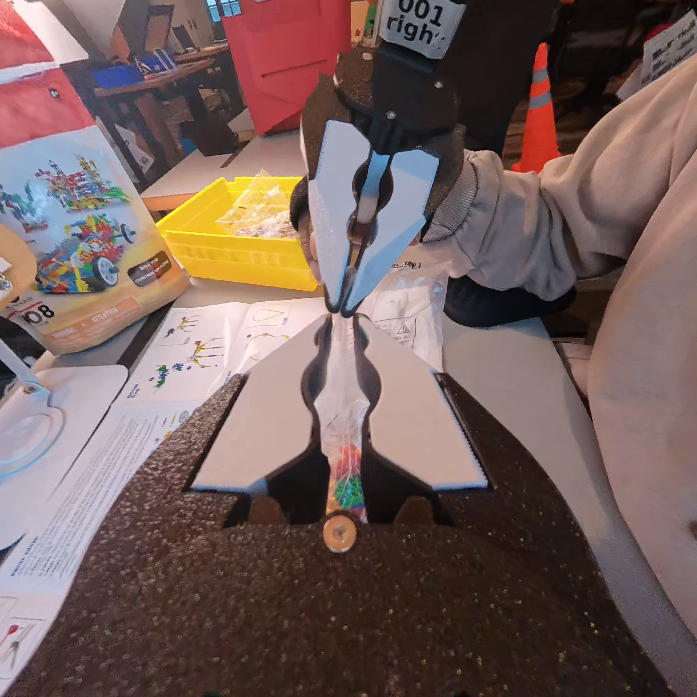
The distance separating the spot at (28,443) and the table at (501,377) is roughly 57.1 cm.
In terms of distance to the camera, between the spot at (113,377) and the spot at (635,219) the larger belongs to the spot at (113,377).
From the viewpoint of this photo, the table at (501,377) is 34.2 cm away.
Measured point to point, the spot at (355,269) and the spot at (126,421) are 38.8 cm apart.
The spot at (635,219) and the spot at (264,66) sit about 95.8 cm from each other.
